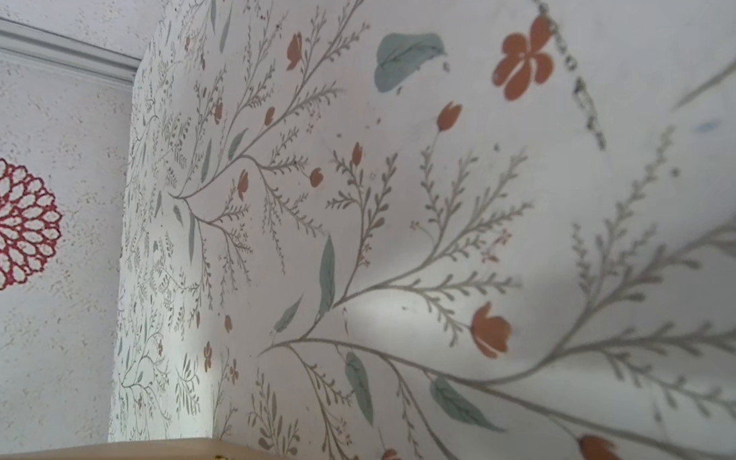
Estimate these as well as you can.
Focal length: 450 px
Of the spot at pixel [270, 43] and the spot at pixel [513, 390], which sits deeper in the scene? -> the spot at pixel [270, 43]
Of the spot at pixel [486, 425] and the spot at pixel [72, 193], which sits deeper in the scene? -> the spot at pixel [72, 193]
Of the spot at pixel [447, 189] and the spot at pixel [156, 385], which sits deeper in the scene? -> the spot at pixel [156, 385]
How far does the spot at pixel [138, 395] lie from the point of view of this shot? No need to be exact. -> 17 in
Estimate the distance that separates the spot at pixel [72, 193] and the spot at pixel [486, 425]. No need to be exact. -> 27 in
